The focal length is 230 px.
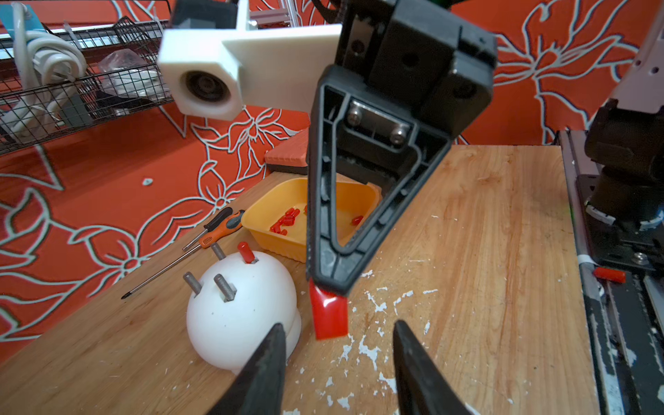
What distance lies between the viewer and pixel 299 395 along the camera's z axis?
0.242 m

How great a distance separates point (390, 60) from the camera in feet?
0.311

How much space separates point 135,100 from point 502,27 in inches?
29.66

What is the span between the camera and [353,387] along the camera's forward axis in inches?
9.32

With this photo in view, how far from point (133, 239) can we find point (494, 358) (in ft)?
2.214

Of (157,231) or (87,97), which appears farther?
(157,231)

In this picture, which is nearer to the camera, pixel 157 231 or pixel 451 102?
pixel 451 102

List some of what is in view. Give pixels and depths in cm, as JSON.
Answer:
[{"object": "red sleeve", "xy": [245, 250], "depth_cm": 24.9}, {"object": "yellow tray", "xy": [272, 209], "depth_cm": 50.1}, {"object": "white dome", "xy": [241, 305], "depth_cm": 22.4}]

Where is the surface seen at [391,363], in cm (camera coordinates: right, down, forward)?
(5.8, 16.2, 24.6)

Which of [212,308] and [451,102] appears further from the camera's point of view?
[212,308]

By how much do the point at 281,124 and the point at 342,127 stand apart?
0.774m

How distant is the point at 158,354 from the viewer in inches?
12.54

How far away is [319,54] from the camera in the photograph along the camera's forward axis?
110 mm

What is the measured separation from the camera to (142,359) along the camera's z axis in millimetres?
319

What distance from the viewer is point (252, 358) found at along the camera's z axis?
75mm

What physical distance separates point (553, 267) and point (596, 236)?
0.269ft

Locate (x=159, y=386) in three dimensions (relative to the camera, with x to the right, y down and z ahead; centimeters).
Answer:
(-21.7, 21.3, 28.5)

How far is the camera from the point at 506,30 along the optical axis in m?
0.523
